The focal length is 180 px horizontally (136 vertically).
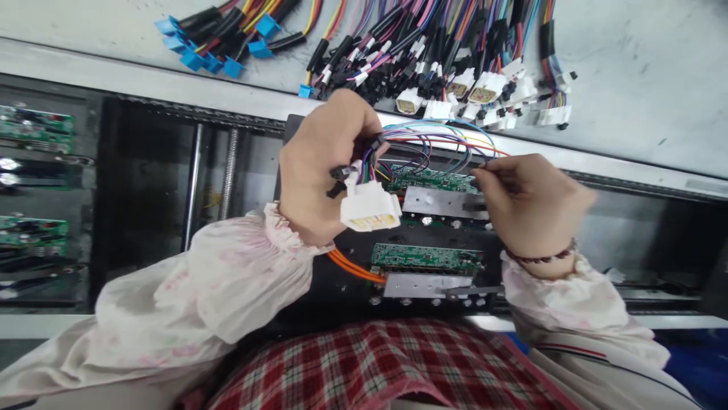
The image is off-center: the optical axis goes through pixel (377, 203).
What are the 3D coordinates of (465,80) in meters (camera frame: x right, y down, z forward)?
(0.098, -0.183, 0.199)

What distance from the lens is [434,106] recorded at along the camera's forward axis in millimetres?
206

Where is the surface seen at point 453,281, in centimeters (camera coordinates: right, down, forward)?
(9.4, 12.8, 22.1)

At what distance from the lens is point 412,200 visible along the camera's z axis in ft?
0.650

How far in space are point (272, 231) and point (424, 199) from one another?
0.150 m

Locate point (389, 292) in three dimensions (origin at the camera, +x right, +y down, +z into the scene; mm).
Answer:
(14, 139, 209)

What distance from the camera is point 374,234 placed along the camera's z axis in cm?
23.3

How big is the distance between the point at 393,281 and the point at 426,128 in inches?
8.57

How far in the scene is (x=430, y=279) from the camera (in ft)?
0.709

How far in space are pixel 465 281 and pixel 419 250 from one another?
72mm

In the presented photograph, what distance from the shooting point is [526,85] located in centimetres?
19.4

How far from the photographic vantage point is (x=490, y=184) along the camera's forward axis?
0.568 feet

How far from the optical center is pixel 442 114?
0.686 feet

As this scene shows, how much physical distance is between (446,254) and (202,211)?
0.397 metres

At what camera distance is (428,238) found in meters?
0.243

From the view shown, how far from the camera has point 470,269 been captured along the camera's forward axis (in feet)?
0.846
